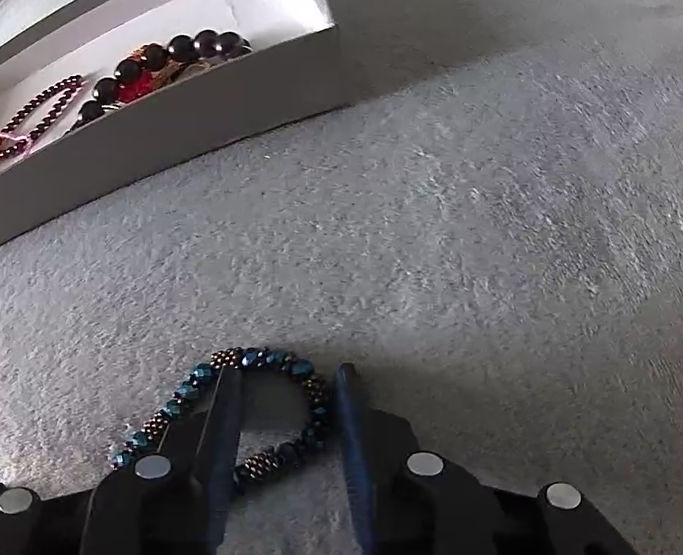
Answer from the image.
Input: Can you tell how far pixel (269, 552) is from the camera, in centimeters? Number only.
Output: 9.9
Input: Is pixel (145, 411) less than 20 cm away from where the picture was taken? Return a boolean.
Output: True
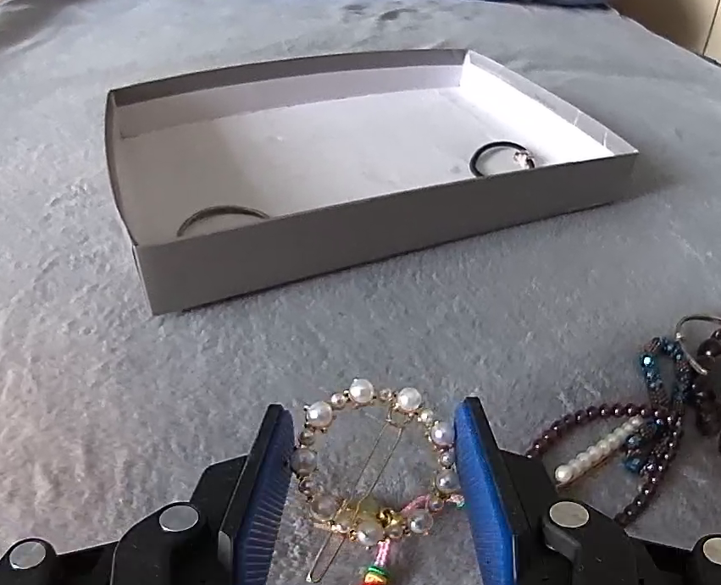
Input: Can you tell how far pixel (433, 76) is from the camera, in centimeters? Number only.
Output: 40.5
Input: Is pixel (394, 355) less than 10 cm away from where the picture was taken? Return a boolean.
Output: False
